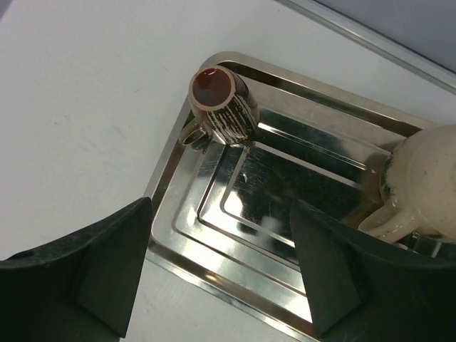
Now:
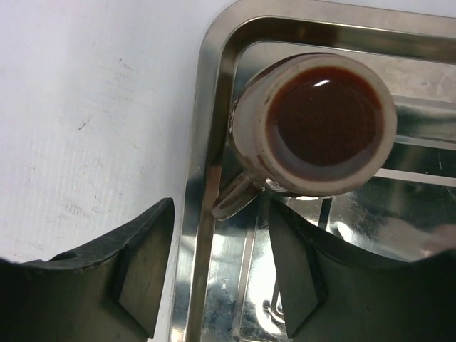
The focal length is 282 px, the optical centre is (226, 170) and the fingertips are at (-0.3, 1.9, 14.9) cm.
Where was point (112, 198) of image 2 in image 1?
[137, 129]
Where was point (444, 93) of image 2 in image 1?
[313, 118]
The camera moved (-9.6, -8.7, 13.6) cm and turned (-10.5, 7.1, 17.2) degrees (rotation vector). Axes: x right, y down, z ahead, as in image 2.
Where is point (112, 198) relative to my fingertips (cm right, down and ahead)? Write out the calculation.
Same point in image 1: (137, 129)
Lens distortion: small
Without the rotation = (137, 129) rotated by (10.5, -7.1, -17.2) degrees = (76, 108)
Shift in y = 108 - 198 = -90 px
Pixels from centre = 108 - 170 = -62 px
Depth = (focal length * move down - pixels from centre * move ahead) / shift = (282 * (-8.7) - (-62) * 13.6) / (-90) = (-2453.4 - (-843.2)) / (-90) = -1610.2 / (-90) = 17.9 cm
Right of the camera = (x - centre x) * depth / focal length = (112 - 226) * 17.9 / 282 = -7.2 cm
Down from the camera = (y - centre y) * depth / focal length = (198 - 170) * 17.9 / 282 = 1.8 cm
Offset = (right, down, depth) - fingertips = (-7.2, 1.8, 17.9) - (-0.3, 1.9, 14.9) = (-6.9, -0.1, 3.0) cm
Between the fingers? no
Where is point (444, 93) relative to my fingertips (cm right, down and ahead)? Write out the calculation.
Same point in image 1: (313, 118)
Lens distortion: small
Without the rotation = (313, 118) rotated by (10.5, -7.1, -17.2) degrees = (253, 45)
Shift in x = 253 - 444 = -191 px
Pixels from centre = 253 - 226 = 27 px
Depth = (focal length * move right - pixels from centre * move ahead) / shift = (282 * (-9.6) - 27 * 13.6) / (-191) = (-2707.2 - 367.2) / (-191) = -3074.4 / (-191) = 16.1 cm
Right of the camera: about 12.6 cm
Down from the camera: about -4.4 cm
Offset = (right, down, depth) - fingertips = (12.6, -4.4, 16.1) - (-0.3, 1.9, 14.9) = (12.9, -6.3, 1.2) cm
Between the fingers? no
